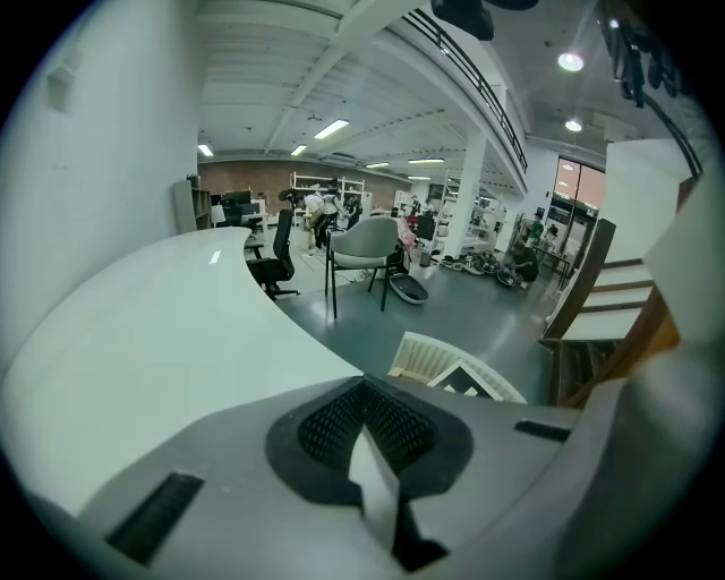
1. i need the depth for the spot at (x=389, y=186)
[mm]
5083
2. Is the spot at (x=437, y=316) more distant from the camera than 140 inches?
nope
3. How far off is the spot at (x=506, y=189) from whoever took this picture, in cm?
472.8
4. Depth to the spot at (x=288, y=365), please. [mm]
121
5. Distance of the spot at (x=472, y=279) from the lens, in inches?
99.8
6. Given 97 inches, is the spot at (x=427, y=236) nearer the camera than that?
nope
